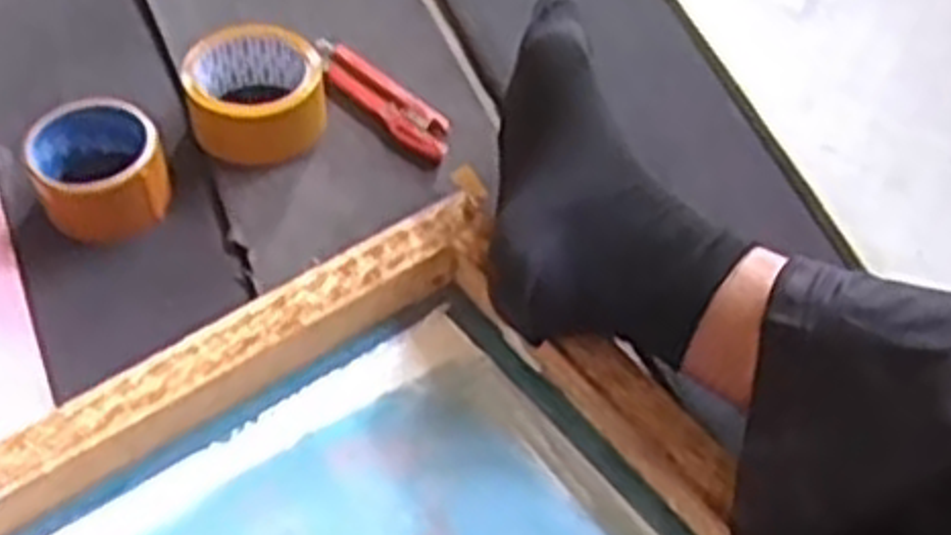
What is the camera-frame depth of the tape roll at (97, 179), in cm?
82.4
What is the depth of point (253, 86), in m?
0.846
